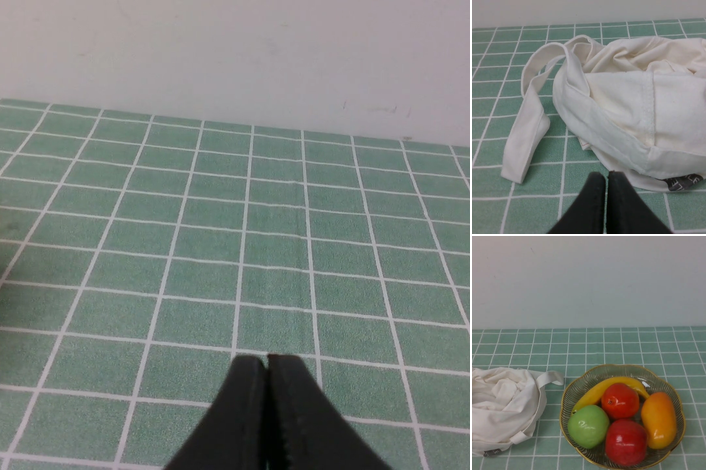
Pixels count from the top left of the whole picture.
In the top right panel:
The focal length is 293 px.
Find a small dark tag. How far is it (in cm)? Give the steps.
Position in the image: (682, 182)
Edge pixels: (667, 185), (703, 179)
Apparent size = sqrt((703 - 667)**2 + (185 - 179)**2) = 36 px
Actual size ~ 3.3 cm
Distance from the camera = focal length * actual size / apparent size = 293 * 3.3 / 36 = 26.9 cm
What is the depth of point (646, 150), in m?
0.235
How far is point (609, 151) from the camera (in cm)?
26.8
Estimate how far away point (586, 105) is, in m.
0.263
